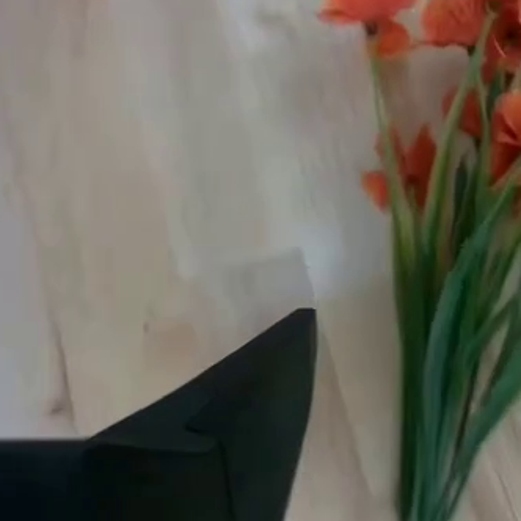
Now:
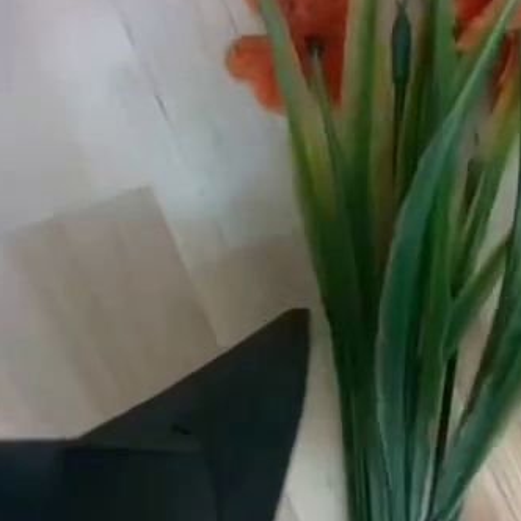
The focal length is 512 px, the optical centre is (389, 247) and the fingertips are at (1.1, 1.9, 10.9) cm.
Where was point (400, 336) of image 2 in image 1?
[441, 352]
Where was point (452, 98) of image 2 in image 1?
[484, 215]
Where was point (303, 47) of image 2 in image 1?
[406, 180]
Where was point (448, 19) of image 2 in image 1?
[485, 175]
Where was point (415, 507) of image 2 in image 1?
[440, 466]
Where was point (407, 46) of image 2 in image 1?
[464, 181]
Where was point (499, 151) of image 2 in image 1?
[512, 248]
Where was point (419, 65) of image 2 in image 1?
[469, 195]
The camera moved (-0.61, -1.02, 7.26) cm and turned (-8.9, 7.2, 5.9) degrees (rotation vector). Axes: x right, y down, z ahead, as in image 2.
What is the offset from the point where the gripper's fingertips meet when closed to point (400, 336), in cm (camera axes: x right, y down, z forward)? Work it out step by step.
Match in image 1: (441, 352)
Lens distortion: small
Without the rotation = (441, 352) rotated by (8.9, -7.2, -5.9) degrees = (382, 268)
Shift in y = 268 − 336 = -68 px
Pixels from centre = 268 − 247 = 21 px
Depth = (focal length × move down − pixels from centre × move ahead) ÷ shift = (512 × (-1.02) − 21 × 7.26) ÷ (-68) = (-522.24 − 152.46) ÷ (-68) = -674.7 ÷ (-68) = 9.9 cm
Right of the camera = (x − centre x) × depth ÷ focal length = (400 − 389) × 9.9 ÷ 512 = 0.2 cm
Down from the camera = (y − centre y) × depth ÷ focal length = (336 − 247) × 9.9 ÷ 512 = 1.7 cm
From the fingertips = (right, down, depth) − fingertips = (0.2, 1.7, 9.9) − (1.1, 1.9, 10.9) = (-0.9, -0.2, -1.0) cm
Is that point where the fingertips would close? yes
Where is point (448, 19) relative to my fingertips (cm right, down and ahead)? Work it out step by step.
Match in image 1: (485, 175)
Lens distortion: small
Without the rotation = (485, 175) rotated by (8.9, -7.2, -5.9) degrees = (410, 87)
Shift in y = 87 − 19 = 68 px
Pixels from centre = 87 − 247 = -160 px
Depth = (focal length × move down − pixels from centre × move ahead) ÷ shift = (512 × (-1.02) − (-160) × 7.26) ÷ 68 = (-522.24 − (-1161.6)) ÷ 68 = 639.36 ÷ 68 = 9.4 cm
Right of the camera = (x − centre x) × depth ÷ focal length = (448 − 389) × 9.4 ÷ 512 = 1.1 cm
Down from the camera = (y − centre y) × depth ÷ focal length = (19 − 247) × 9.4 ÷ 512 = -4.2 cm
From the fingertips = (right, down, depth) − fingertips = (1.1, -4.2, 9.4) − (1.1, 1.9, 10.9) = (0.0, -6.1, -1.5) cm
Is that point where the fingertips would close? no
